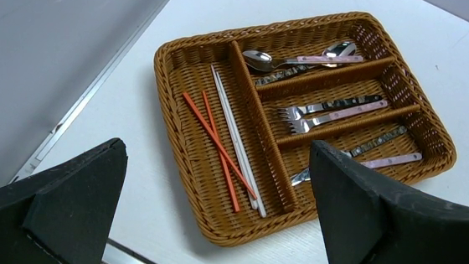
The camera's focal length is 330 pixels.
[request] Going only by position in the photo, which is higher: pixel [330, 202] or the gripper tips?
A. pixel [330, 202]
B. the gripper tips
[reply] B
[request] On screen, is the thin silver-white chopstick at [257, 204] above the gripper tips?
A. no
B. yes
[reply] A
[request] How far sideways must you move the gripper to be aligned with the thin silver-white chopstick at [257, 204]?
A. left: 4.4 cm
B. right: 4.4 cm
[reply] B
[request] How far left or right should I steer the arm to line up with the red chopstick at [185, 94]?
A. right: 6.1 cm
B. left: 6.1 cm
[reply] B
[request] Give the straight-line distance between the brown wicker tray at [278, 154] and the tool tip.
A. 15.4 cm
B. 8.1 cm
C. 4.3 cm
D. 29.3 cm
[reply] D
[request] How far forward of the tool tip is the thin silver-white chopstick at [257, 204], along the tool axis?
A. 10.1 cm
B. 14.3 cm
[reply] A
